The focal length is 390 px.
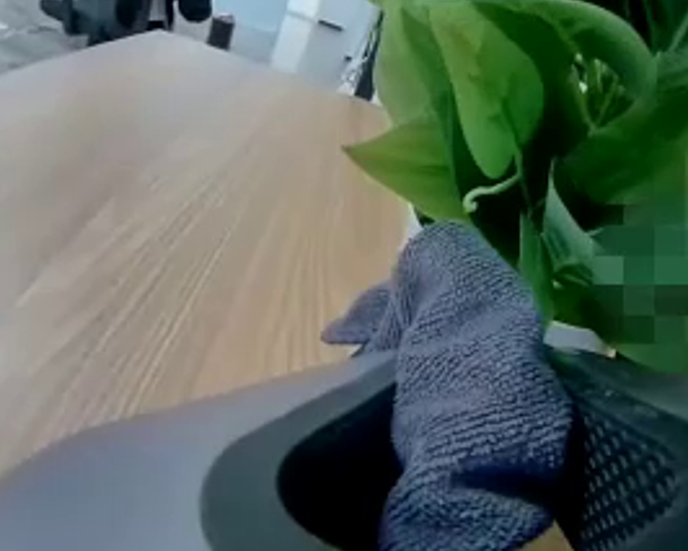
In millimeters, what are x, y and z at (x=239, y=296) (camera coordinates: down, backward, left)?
(13, -235, 59)

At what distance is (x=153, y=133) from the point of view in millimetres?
347

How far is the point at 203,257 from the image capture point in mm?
250

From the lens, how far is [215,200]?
0.298 metres

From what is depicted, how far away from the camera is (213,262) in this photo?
0.250 meters

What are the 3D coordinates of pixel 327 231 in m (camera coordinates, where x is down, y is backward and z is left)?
(-0.033, -0.307, 0.013)

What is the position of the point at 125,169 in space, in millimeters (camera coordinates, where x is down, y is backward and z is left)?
(-71, -293, 170)

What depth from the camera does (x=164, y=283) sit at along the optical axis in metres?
0.227

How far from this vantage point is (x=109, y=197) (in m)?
0.265

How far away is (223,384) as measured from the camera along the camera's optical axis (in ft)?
0.627

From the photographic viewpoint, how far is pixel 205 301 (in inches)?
8.87

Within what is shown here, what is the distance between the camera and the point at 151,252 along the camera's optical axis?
0.240m

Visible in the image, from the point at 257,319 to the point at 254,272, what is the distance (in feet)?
0.121
